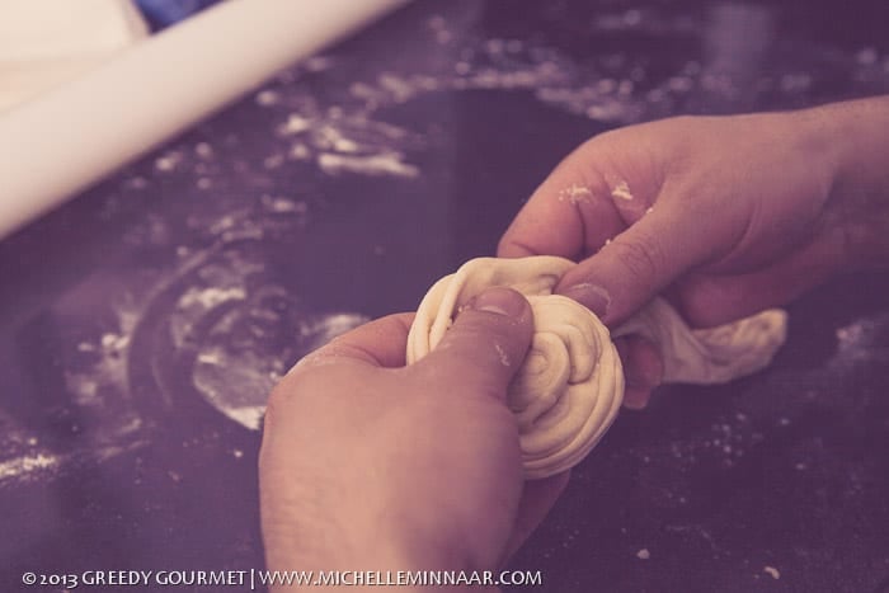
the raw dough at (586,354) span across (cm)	7.5
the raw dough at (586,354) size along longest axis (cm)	13.5
